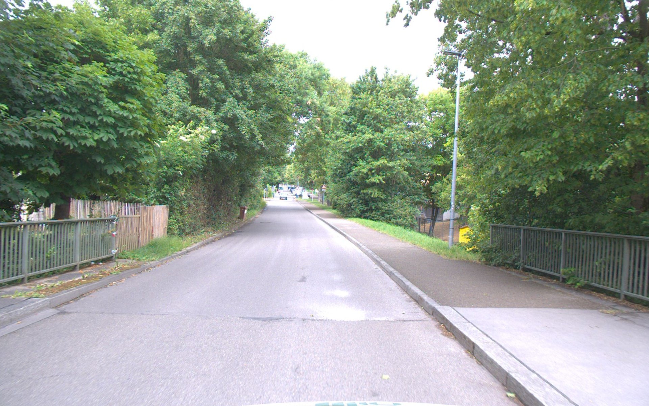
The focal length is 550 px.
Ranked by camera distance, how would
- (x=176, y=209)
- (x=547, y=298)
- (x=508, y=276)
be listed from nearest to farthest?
(x=547, y=298)
(x=508, y=276)
(x=176, y=209)

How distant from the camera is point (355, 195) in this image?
45397mm

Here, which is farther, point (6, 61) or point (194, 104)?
point (194, 104)

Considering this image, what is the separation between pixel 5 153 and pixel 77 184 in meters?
2.20

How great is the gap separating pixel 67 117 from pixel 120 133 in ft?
4.07

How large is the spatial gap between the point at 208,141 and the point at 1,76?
399 inches

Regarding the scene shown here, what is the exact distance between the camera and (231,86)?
23.2m

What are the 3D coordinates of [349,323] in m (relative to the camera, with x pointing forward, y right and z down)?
(7.17, 0.25, 1.55)

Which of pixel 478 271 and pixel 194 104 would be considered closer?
pixel 478 271

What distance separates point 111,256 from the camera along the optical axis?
12.7 metres

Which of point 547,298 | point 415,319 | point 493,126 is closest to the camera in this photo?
point 415,319

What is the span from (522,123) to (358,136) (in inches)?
1398

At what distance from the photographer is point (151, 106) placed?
13.2 m

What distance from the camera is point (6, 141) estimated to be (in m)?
9.44

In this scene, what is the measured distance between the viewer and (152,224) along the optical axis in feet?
54.1

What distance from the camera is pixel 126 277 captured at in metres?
10.9

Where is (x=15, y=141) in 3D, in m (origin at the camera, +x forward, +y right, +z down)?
(9.33, -5.37, -0.95)

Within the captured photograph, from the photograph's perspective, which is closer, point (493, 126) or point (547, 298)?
point (547, 298)

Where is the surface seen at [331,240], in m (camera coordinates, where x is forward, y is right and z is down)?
(23.53, 0.09, 1.68)

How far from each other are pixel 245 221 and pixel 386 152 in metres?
13.2

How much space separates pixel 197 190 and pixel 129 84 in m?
9.97

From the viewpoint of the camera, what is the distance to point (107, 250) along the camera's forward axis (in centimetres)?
1264

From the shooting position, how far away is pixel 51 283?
9.89 metres
